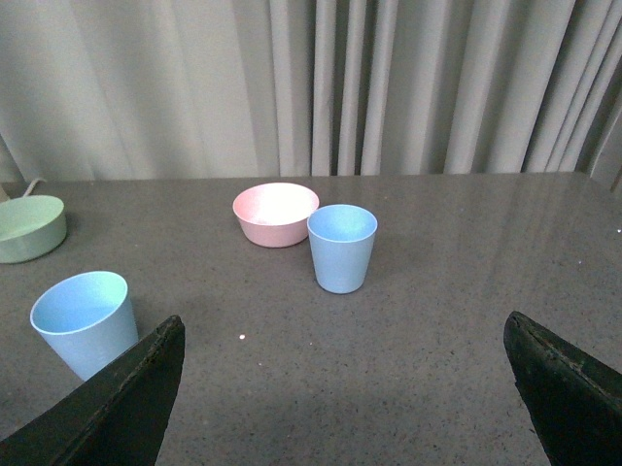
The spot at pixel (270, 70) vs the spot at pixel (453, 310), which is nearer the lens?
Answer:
spot at pixel (453, 310)
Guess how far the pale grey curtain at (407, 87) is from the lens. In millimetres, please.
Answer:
645
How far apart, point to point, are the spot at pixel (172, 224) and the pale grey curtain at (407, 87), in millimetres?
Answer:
442
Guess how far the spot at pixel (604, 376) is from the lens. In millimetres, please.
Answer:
73
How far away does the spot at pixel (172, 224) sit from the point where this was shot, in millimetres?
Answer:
586
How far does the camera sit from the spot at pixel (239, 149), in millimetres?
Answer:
699
